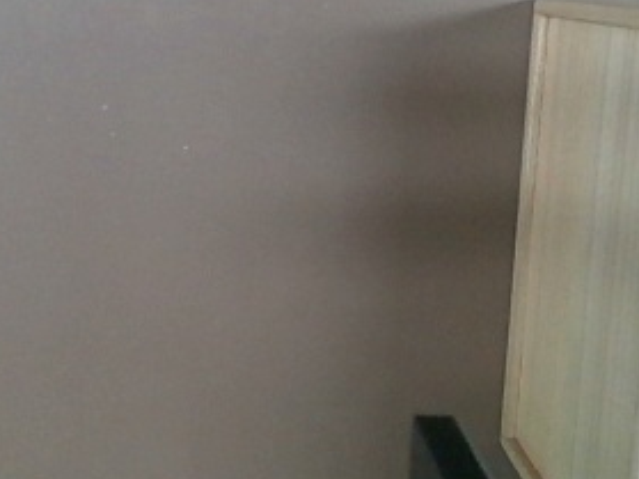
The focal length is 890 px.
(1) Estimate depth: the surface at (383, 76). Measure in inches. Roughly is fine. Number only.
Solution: 26
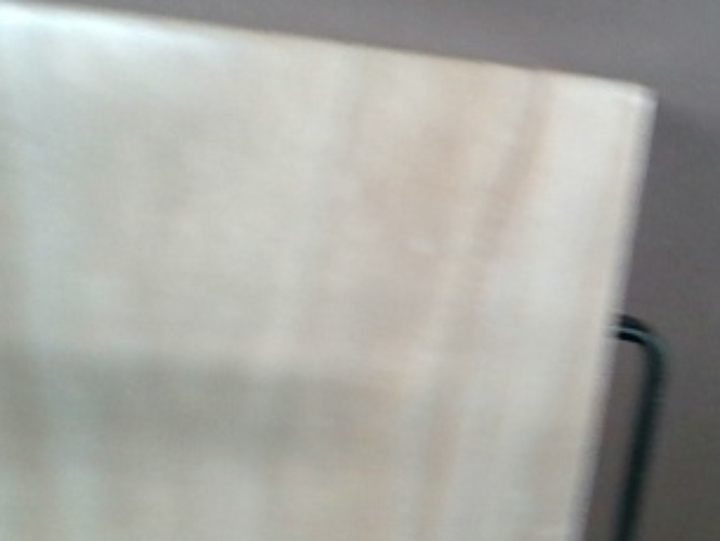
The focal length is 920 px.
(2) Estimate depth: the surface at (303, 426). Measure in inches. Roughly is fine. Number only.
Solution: 12
